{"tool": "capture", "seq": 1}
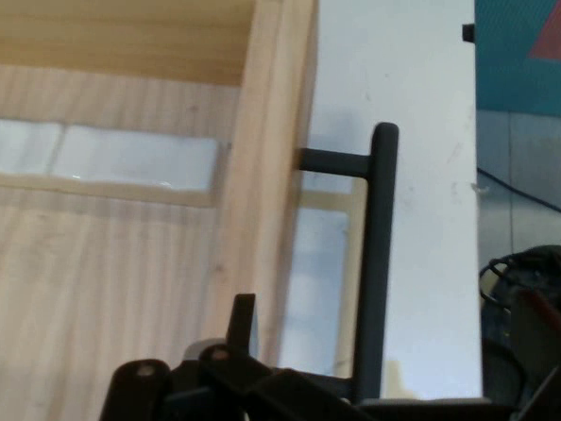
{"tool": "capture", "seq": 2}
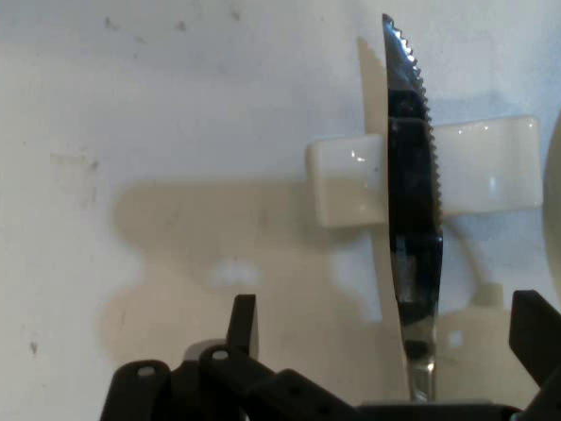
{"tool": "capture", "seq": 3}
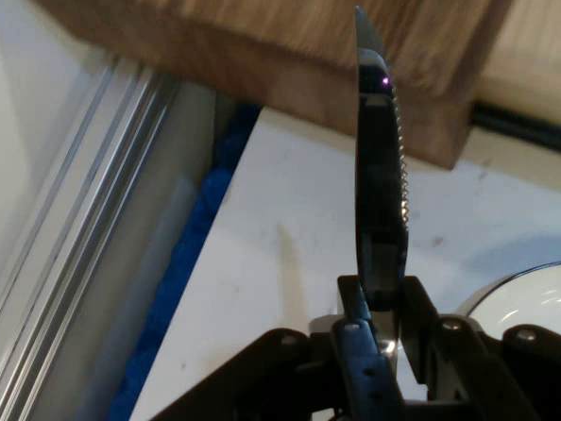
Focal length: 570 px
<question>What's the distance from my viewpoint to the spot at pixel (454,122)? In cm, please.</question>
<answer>36.8 centimetres</answer>
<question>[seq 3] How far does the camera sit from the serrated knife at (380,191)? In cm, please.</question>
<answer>15.8 centimetres</answer>
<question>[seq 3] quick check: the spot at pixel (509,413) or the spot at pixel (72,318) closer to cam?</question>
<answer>the spot at pixel (509,413)</answer>
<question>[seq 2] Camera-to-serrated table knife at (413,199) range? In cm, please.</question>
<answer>18.9 centimetres</answer>
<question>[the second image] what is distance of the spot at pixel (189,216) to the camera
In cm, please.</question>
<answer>22.3 centimetres</answer>
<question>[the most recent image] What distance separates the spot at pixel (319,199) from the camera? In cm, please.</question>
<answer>49.2 centimetres</answer>
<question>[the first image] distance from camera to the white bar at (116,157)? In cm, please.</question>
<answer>36.8 centimetres</answer>
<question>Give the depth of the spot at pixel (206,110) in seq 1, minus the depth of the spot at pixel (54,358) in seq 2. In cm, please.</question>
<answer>16.4 centimetres</answer>
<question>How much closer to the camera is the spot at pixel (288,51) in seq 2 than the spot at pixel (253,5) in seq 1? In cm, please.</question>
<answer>10.4 centimetres</answer>
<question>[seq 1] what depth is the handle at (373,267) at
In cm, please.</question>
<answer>30.7 centimetres</answer>
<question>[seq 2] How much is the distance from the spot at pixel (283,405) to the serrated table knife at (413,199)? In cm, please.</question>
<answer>10.3 centimetres</answer>
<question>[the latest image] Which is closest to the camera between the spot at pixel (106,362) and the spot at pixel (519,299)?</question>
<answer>the spot at pixel (519,299)</answer>
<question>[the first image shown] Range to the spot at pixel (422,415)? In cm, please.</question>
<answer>10.6 centimetres</answer>
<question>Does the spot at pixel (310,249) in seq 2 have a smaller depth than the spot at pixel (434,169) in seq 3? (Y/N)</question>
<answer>Y</answer>
